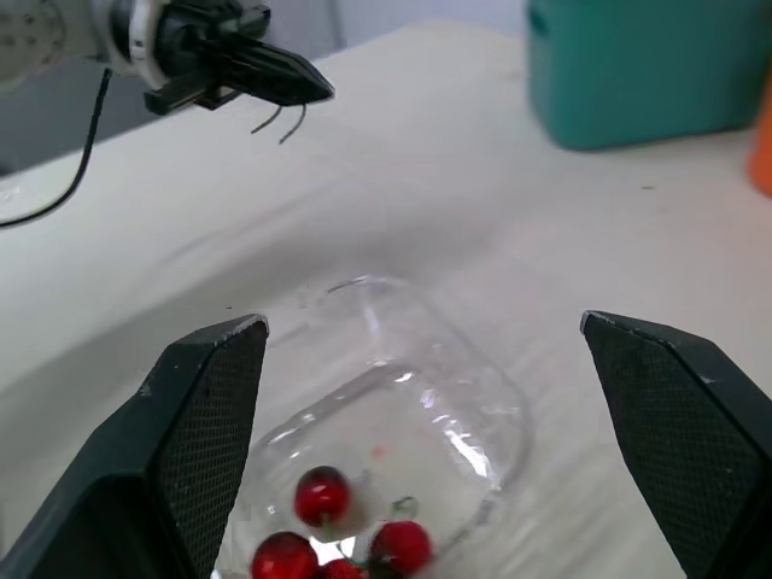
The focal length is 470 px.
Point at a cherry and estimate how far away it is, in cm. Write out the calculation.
Location: (285, 555)
Endpoints: (255, 555), (315, 555)
Apparent span = 315 - 255 = 60 px
Real span: about 2.8 cm
Depth = focal length * real span / apparent span = 470 * 2.8 / 60 = 21.9 cm
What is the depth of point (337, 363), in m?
0.337
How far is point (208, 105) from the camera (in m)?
0.314
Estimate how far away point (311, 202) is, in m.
0.491
